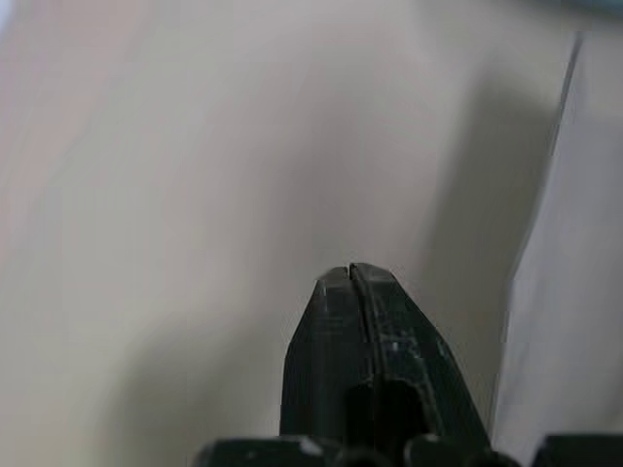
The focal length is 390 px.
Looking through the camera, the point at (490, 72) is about 6.2 in away.
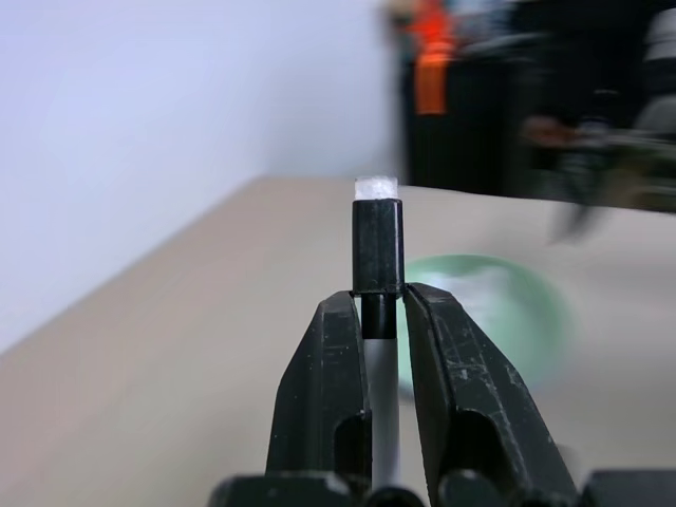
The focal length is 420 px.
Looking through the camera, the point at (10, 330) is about 19.9 in away.
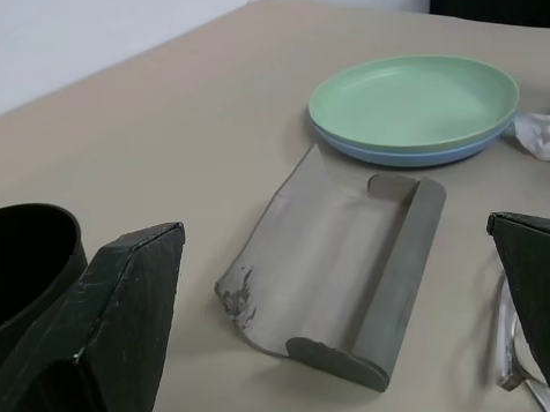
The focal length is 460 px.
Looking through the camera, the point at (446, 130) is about 14.8 in away.
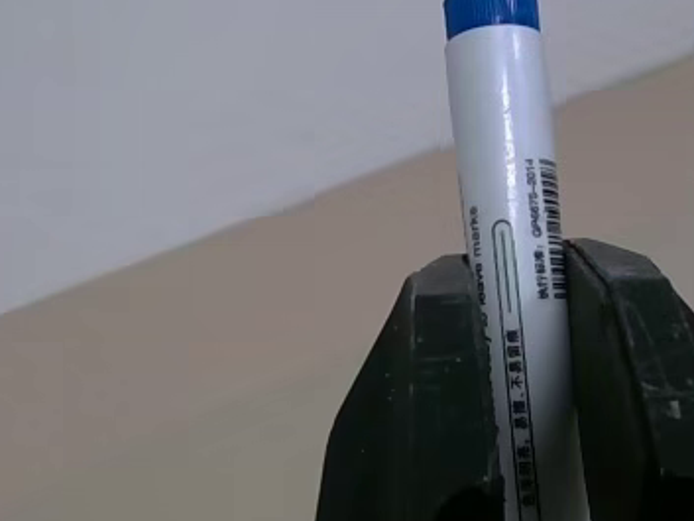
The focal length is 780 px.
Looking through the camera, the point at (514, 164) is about 3.7 in away.
